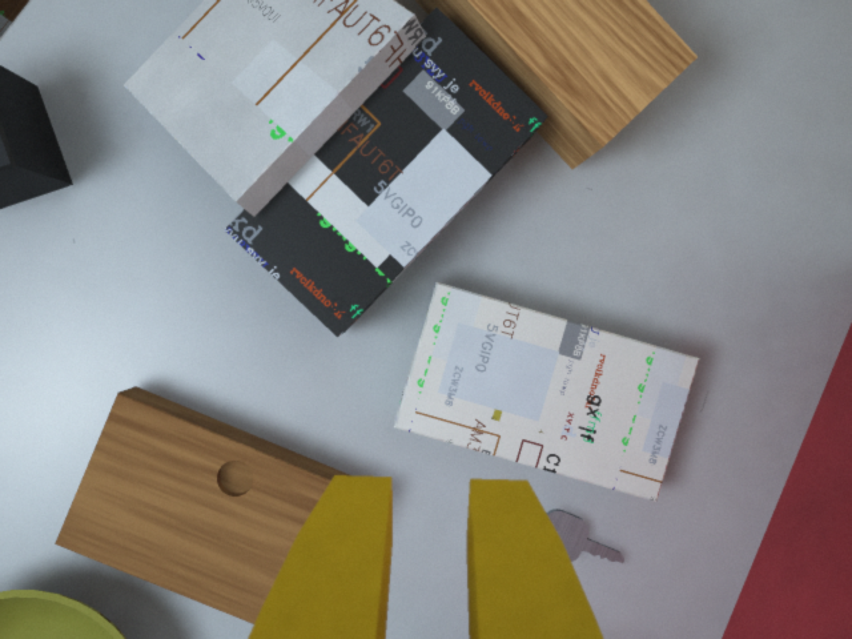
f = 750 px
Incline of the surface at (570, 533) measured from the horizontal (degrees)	0 deg
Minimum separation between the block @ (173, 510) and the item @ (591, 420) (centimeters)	3.0 cm
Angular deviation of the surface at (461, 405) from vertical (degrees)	90 deg
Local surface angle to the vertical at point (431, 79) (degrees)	90 deg
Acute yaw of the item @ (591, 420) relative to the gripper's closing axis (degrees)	15 deg
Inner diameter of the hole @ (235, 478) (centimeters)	1.5 cm
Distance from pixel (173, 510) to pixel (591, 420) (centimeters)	17.3 cm
